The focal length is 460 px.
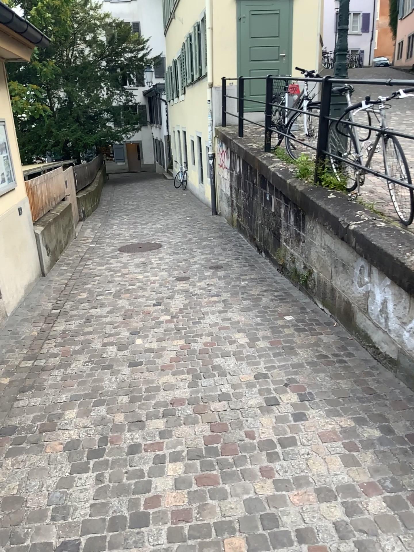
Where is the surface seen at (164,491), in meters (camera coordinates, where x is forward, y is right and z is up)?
(2.15, -0.20, -1.04)

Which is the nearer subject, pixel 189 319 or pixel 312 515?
pixel 312 515

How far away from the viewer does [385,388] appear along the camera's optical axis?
289 cm

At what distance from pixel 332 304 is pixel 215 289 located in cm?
134

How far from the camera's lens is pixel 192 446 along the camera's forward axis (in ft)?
8.09

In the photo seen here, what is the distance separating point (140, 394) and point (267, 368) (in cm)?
91

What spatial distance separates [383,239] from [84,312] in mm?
2892

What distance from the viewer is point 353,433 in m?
2.48

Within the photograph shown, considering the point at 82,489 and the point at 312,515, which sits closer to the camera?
the point at 312,515

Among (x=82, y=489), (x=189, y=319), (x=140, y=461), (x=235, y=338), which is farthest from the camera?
(x=189, y=319)

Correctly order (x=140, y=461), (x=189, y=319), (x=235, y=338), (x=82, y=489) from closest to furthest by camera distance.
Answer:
(x=82, y=489) → (x=140, y=461) → (x=235, y=338) → (x=189, y=319)

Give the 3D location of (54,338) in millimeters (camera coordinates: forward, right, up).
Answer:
(3992, -1324, -597)

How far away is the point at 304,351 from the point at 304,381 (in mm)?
457

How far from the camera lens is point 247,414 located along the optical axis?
107 inches

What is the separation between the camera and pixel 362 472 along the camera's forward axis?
86.3 inches

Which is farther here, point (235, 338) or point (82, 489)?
point (235, 338)

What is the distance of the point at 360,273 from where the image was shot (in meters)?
3.42

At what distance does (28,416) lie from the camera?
282 cm

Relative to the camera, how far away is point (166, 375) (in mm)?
3252

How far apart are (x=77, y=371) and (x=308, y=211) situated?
95.0 inches

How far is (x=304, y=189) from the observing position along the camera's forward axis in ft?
14.0

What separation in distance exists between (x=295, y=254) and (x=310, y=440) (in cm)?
265

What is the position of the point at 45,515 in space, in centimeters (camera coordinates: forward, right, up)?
(205, -72, -109)
